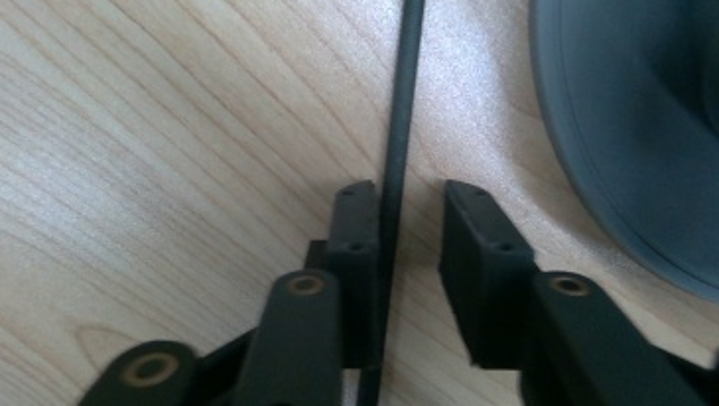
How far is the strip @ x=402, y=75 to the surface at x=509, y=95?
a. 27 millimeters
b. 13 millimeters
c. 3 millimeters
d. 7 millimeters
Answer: a.
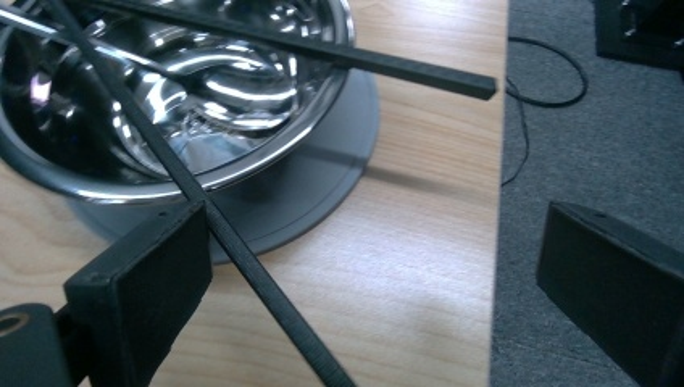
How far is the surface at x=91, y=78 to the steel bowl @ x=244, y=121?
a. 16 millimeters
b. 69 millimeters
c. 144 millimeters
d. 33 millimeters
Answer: b.
